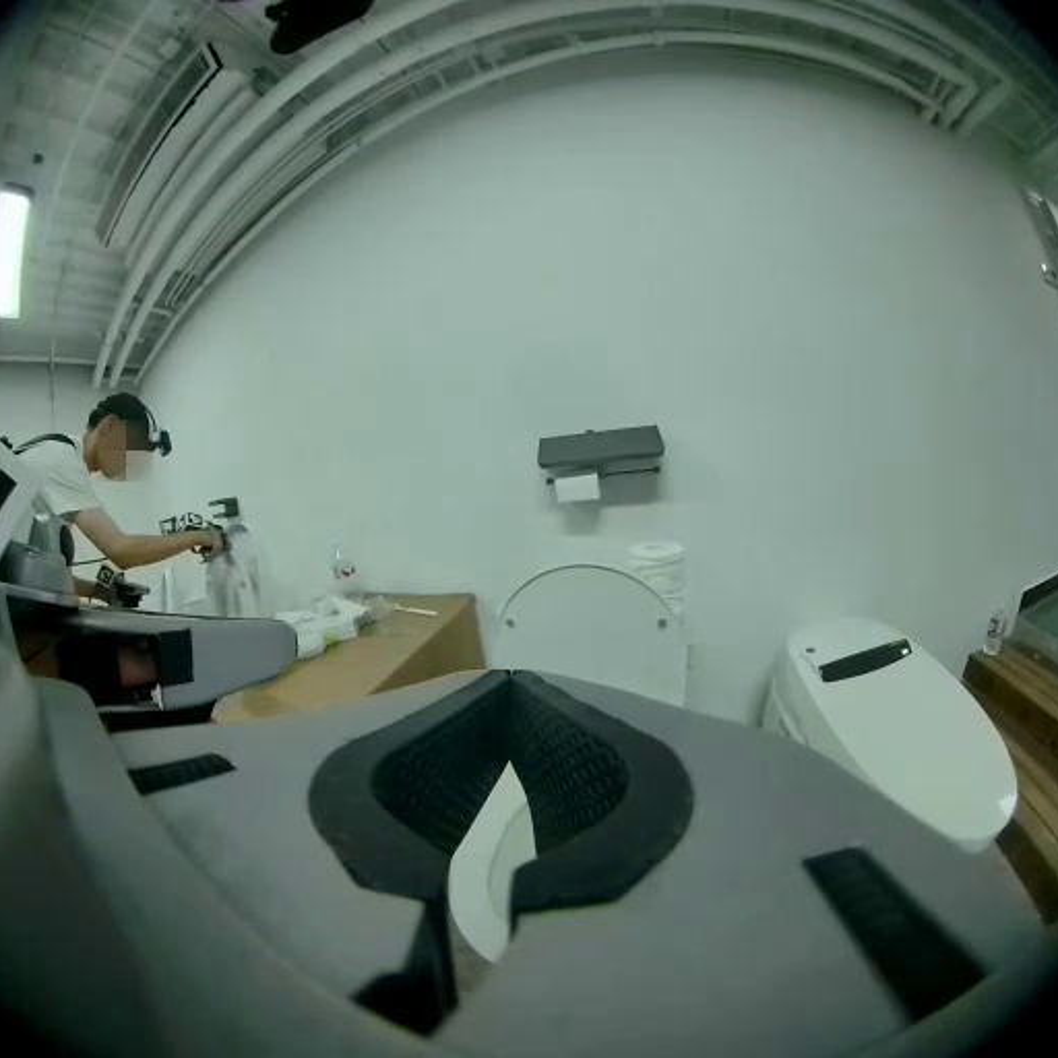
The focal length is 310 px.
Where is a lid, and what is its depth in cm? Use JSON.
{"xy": [594, 629], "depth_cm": 52.5}
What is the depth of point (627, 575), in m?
0.50
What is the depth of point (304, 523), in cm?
112.7
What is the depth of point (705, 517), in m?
0.70
